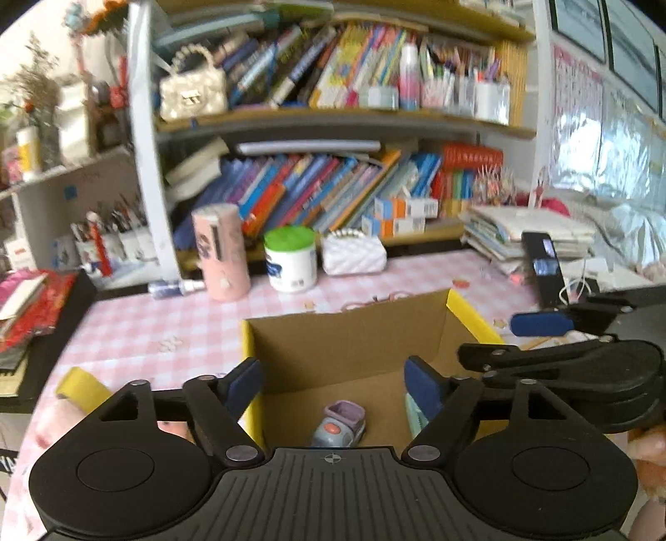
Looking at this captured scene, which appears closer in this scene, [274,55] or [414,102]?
[274,55]

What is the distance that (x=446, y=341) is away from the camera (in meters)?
0.368

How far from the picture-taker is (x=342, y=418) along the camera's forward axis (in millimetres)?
286

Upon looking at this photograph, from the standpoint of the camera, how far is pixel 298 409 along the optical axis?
0.345 m

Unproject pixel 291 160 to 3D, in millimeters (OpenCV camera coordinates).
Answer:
(-92, -274, 626)

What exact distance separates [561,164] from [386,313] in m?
1.351

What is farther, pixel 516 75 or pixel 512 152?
pixel 512 152

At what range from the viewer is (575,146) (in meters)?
1.041

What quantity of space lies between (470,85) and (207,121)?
559 millimetres

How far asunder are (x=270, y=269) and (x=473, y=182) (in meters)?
0.573

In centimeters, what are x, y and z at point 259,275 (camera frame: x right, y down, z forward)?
(-15.5, -2.5, 63.2)

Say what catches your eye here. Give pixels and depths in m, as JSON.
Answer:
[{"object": "pink cylinder", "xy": [221, 254], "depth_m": 0.501}, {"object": "yellow tape roll", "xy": [81, 387], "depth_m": 0.251}, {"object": "green lid", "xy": [290, 239], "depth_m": 0.543}, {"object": "open cardboard box", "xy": [354, 346], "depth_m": 0.353}, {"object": "bookshelf", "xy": [333, 125], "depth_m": 0.643}, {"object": "white quilted purse", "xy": [354, 252], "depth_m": 0.599}]

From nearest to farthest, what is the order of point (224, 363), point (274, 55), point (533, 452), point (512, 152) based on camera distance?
point (533, 452) → point (224, 363) → point (274, 55) → point (512, 152)

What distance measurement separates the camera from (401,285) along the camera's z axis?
0.592m

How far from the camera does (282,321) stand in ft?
1.029

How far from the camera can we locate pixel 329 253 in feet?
1.946

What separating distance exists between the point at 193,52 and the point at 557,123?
1.373 meters

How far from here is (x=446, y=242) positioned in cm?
77.9
